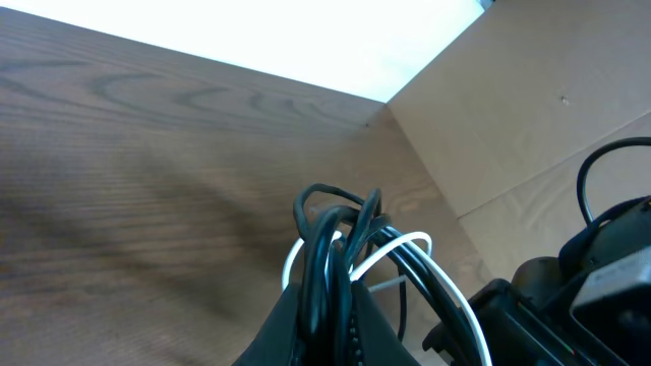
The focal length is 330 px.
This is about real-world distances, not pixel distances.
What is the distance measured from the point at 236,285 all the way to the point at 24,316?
0.591 feet

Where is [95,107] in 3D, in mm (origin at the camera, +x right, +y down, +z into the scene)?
(-269, -88, 378)

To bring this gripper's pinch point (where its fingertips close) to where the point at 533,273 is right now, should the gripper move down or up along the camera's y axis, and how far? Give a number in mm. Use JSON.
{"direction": "down", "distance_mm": 31}

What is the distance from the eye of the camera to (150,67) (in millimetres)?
467

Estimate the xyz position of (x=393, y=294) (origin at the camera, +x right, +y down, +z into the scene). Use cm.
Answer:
(11.0, 18.6, 55.5)

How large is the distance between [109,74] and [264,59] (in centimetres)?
28.6

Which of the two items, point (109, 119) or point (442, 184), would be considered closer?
point (109, 119)

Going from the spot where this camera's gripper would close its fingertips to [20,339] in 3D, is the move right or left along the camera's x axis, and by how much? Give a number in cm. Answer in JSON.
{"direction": "left", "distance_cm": 22.4}

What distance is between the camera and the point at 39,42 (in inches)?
14.73

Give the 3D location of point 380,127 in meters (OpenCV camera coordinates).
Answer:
(0.145, -0.153, 0.908)

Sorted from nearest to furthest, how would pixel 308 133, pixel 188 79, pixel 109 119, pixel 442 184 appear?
pixel 109 119, pixel 188 79, pixel 308 133, pixel 442 184

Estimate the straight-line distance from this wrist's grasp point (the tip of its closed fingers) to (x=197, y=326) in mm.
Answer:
284

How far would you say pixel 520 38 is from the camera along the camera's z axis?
78.5 centimetres

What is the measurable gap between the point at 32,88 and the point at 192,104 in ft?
0.597

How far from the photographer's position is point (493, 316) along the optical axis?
0.156m

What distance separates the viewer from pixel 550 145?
0.766m

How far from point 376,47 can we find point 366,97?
194 mm

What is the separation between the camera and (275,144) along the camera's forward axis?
0.562 meters

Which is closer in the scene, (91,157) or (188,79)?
(91,157)

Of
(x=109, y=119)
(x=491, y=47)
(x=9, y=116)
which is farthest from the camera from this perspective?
(x=491, y=47)

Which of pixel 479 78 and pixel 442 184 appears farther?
pixel 442 184

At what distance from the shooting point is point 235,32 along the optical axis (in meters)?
0.544

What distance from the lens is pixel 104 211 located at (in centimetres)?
32.4

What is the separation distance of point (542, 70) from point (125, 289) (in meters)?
0.902

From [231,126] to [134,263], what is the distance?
26.1 cm

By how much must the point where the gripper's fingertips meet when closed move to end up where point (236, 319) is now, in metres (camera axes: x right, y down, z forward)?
(-0.097, 0.113, 0.260)

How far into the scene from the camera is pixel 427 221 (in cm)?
79.0
